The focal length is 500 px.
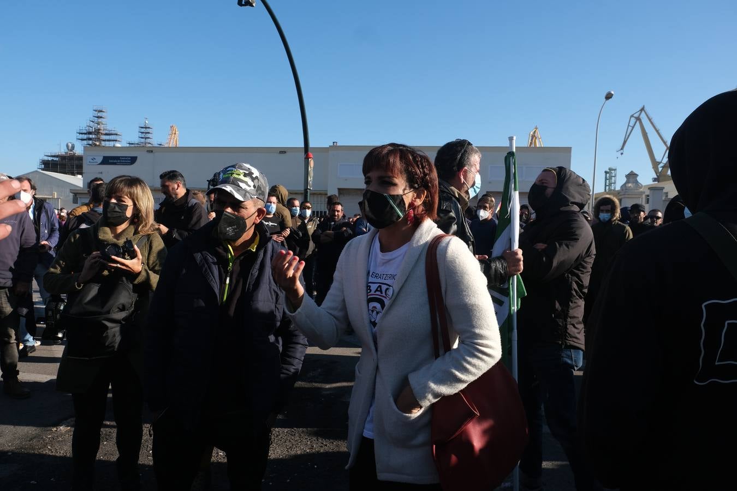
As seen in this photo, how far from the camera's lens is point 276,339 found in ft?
8.60

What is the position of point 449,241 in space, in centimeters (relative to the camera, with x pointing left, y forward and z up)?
(-33, 204, 1)

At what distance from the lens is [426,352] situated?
6.56ft

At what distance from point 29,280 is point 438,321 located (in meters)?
5.17

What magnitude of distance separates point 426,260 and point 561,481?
277cm

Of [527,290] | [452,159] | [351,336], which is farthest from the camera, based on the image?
[351,336]

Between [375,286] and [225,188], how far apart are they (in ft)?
3.18

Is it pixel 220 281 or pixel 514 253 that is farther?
pixel 514 253

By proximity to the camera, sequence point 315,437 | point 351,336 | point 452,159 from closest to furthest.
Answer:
point 452,159 < point 315,437 < point 351,336

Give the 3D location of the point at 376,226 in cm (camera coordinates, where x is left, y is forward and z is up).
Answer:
(-4, 219, 8)

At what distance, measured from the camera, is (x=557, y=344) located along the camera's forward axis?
3.35 meters

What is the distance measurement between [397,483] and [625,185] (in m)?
52.7

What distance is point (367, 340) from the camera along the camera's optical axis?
7.00ft

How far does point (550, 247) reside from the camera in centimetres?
335

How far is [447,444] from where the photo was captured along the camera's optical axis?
187cm

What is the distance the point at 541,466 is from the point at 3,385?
541 cm

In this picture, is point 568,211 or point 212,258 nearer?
point 212,258

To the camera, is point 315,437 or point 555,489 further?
point 315,437

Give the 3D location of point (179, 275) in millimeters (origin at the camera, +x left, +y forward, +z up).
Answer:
(949, 2523, -152)

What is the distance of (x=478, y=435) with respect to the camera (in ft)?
6.10

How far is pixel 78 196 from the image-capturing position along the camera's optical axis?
46.5 m

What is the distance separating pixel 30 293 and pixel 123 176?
10.3 ft

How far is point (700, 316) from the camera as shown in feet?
4.02
